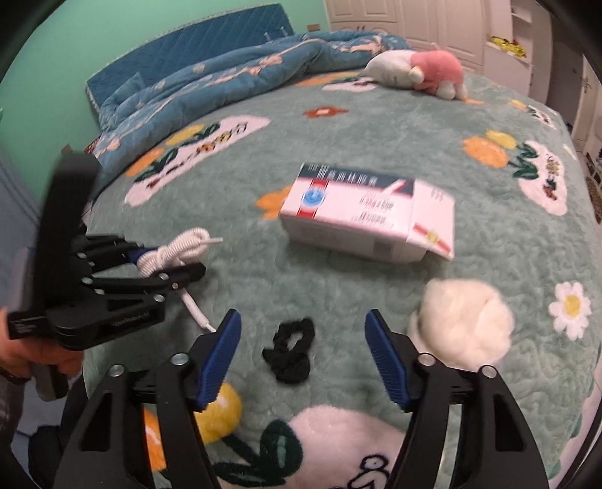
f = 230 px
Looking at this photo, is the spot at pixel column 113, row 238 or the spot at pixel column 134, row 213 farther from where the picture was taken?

the spot at pixel column 134, row 213

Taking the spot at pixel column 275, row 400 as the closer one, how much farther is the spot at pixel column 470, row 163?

9.5 cm

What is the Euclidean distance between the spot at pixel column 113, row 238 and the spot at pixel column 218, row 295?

12.0 cm

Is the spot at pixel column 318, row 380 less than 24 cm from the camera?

yes

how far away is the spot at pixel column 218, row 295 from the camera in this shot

20.1 cm

